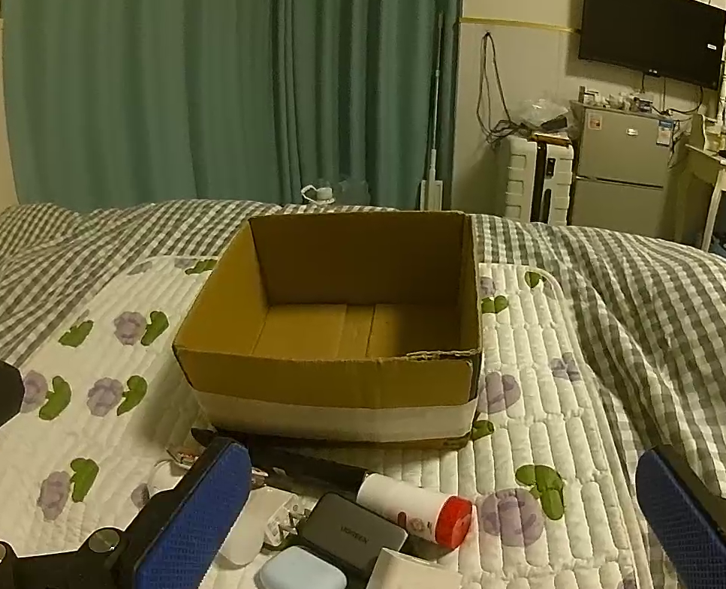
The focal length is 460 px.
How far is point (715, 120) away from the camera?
1564mm

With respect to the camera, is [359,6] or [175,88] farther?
[359,6]

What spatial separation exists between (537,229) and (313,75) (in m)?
1.934

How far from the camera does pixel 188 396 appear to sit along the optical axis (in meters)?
0.409

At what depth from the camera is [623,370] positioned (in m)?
0.358

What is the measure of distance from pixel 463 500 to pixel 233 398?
0.582ft

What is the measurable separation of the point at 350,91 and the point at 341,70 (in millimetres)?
125

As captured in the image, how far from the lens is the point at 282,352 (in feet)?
1.495

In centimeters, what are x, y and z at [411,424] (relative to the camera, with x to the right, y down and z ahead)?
(3.4, 9.4, 32.4)

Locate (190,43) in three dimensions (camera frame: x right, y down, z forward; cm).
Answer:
(-68.7, -92.8, 147.5)

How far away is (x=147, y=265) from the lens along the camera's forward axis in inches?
22.67

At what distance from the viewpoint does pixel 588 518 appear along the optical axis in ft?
0.851

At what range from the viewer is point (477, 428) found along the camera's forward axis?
0.356 metres

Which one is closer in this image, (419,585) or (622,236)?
(419,585)

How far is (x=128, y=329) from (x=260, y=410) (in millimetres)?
237

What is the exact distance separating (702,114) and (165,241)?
2228 millimetres

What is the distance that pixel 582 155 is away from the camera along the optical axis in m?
1.647

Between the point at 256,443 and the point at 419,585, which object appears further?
the point at 256,443

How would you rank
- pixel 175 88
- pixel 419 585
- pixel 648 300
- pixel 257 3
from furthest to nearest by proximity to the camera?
pixel 257 3 → pixel 175 88 → pixel 648 300 → pixel 419 585

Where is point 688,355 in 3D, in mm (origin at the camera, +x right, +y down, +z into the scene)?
(272, 51, 318)

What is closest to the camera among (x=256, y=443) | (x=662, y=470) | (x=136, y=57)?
(x=662, y=470)

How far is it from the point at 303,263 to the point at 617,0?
81.57 inches

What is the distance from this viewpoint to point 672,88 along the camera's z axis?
5.557 feet
